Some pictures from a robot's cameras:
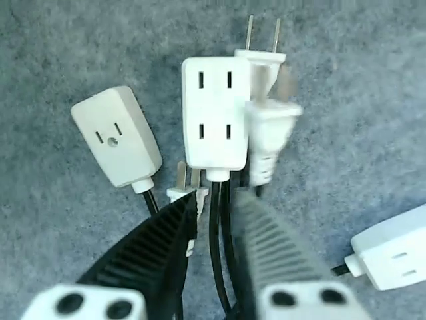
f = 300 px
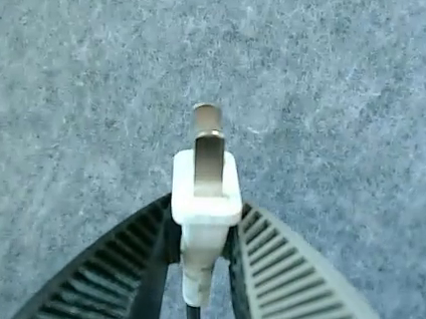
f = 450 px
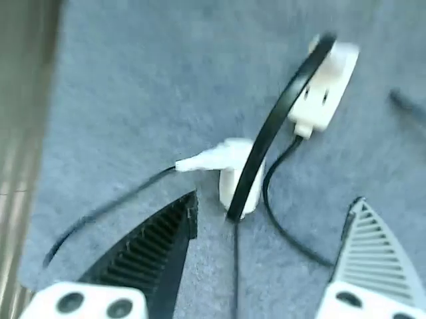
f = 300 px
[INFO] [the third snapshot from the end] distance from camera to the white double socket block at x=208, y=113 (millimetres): 135
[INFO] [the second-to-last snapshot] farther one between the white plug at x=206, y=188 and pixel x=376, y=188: pixel x=376, y=188
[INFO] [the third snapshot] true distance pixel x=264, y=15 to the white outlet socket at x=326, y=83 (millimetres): 75
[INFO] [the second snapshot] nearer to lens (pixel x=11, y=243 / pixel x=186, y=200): pixel x=186, y=200
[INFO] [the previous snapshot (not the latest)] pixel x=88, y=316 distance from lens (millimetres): 87
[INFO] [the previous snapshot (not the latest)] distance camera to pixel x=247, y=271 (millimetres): 99
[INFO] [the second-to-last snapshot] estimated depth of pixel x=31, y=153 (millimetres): 216
